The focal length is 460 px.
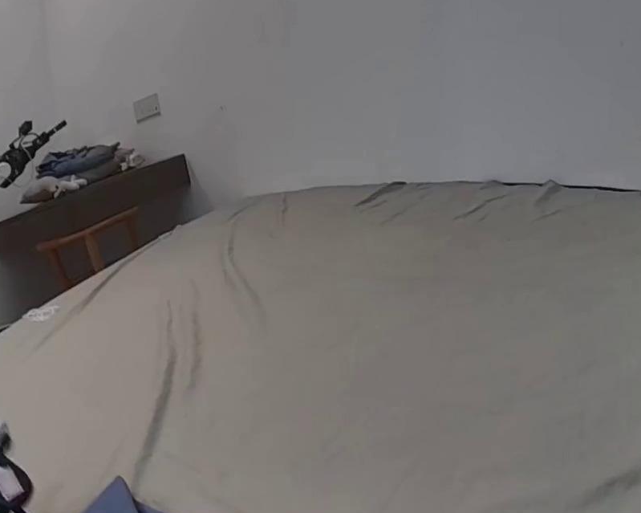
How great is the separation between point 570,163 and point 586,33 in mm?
406

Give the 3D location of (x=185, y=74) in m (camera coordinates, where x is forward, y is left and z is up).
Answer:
(1.825, 0.585, 0.766)

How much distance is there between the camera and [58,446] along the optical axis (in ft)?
1.636

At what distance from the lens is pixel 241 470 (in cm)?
39.1

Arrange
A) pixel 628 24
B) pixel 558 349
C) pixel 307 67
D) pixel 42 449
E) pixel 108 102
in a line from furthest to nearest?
1. pixel 108 102
2. pixel 307 67
3. pixel 628 24
4. pixel 42 449
5. pixel 558 349

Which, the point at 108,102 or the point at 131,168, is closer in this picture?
the point at 131,168

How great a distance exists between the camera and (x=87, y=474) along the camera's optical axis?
17.12 inches

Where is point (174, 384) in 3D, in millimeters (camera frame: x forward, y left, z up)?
(570, 196, -157)

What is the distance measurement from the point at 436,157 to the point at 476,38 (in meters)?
0.406

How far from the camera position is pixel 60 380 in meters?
0.675

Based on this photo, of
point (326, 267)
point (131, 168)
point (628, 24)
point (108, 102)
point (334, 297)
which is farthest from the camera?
point (108, 102)

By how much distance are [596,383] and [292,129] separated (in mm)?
1468

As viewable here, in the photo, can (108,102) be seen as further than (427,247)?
Yes

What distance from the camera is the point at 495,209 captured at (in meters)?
1.060

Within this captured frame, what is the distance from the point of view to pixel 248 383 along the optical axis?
1.756 ft

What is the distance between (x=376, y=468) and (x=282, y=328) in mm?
328

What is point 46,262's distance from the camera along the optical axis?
1836 mm

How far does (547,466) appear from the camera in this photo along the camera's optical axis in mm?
305

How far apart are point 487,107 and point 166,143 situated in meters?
1.374

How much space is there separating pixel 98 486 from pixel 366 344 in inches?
14.03

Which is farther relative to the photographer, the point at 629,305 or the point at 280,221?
the point at 280,221

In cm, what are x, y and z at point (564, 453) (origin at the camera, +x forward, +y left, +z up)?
(31.2, -19.8, -16.0)

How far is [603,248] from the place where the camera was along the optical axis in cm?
72.7
